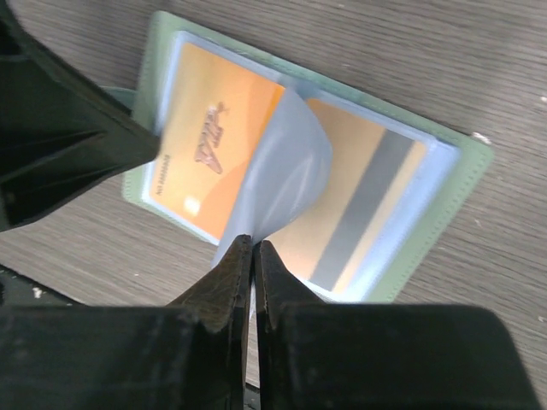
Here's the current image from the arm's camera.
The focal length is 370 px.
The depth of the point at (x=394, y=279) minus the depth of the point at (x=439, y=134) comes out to 3.0 cm.
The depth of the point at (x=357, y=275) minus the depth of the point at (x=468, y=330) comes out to 15.3 cm.
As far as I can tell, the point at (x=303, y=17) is 15.8 cm from the camera.
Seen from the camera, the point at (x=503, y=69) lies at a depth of 14.6 cm.
